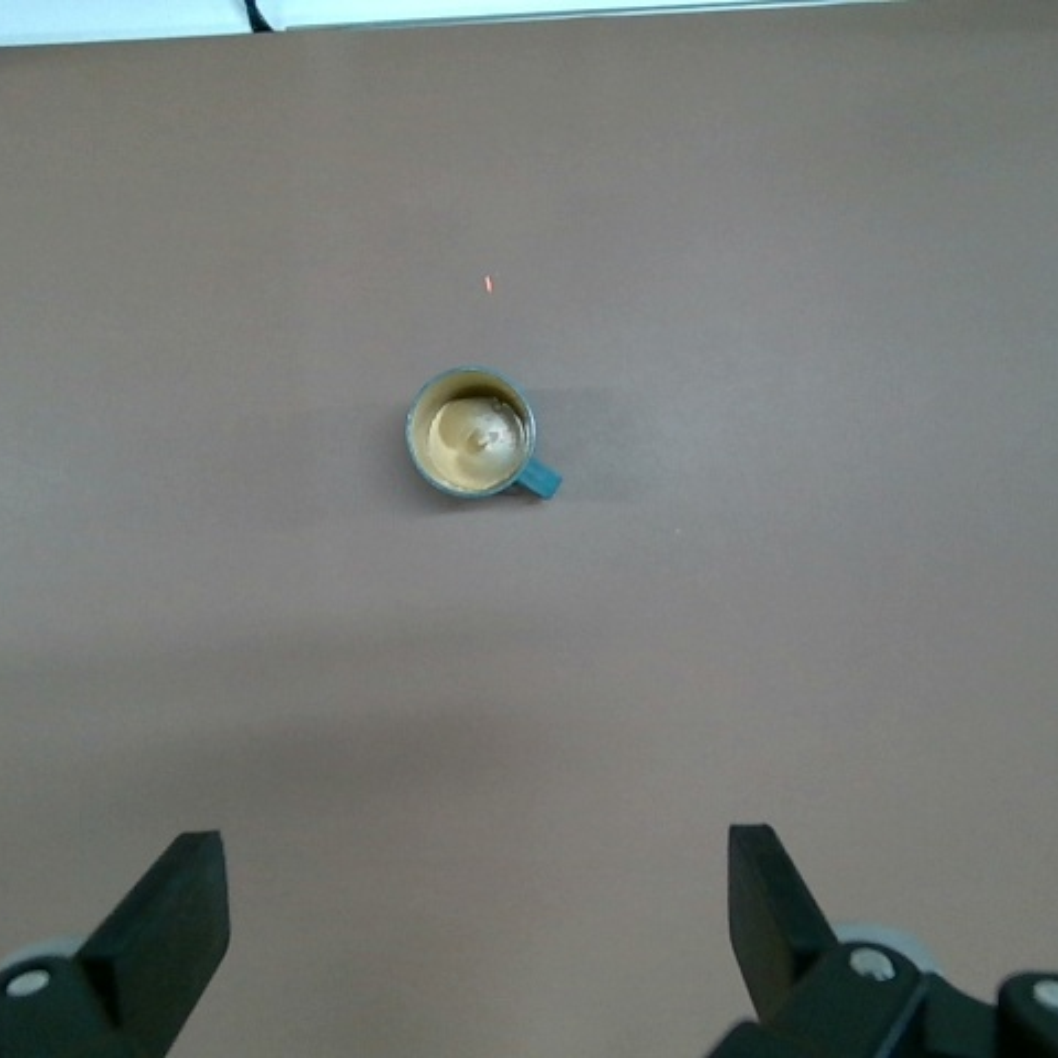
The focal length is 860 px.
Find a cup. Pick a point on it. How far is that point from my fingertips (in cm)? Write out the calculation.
Where the fingertips would meet: at (478, 843), depth: about 16.4 cm
Cup: at (472, 435), depth: about 62.7 cm
Ahead = object depth - fingertip depth = 62.7 - 16.4 = 46.3 cm
Right of the fingertips: about -3.4 cm
Down from the fingertips: about -13.1 cm
Total distance = sqrt(ahead^2 + right^2 + down^2) = sqrt(46.3^2 + (-3.4)^2 + (-13.1)^2) = 48.2 cm
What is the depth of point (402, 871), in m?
0.634
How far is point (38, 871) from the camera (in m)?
0.634
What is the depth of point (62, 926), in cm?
63.4
